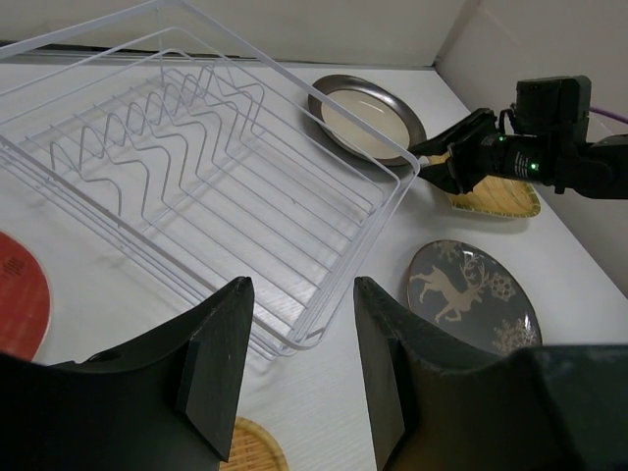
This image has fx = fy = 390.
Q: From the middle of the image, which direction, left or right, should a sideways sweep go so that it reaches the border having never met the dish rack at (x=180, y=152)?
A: right
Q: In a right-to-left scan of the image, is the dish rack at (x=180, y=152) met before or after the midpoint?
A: after
